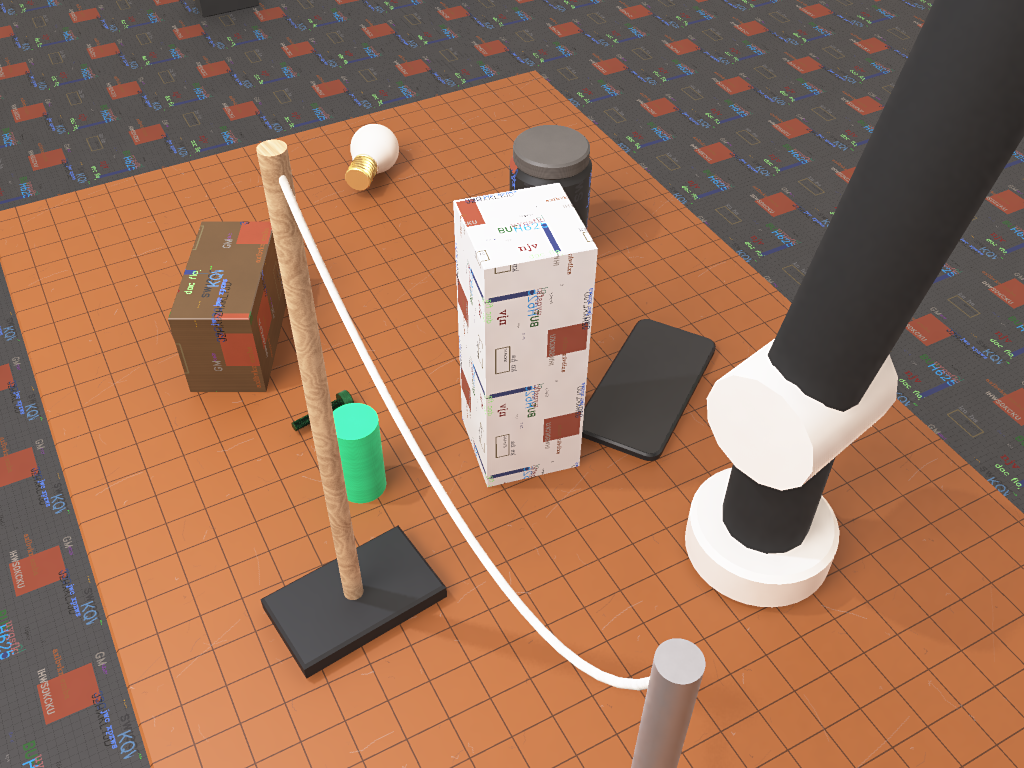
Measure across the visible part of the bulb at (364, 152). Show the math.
True span ≈ 4.3 cm
Edge pixels: (352, 140), (383, 171)
Apparent span = √((383 − 352)² + (171 − 140)²) = 44 px
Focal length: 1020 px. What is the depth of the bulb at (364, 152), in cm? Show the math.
Distance from the camera = focal length × true span / apparent span = 1020 × 4.3 / 44 = 99.7 cm
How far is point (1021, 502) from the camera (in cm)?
171.7
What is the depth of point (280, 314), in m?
0.866
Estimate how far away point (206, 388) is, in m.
0.812
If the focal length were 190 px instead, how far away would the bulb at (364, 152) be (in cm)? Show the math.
Distance from the camera = focal length × true span / apparent span = 190 × 4.3 / 44 = 18.6 cm
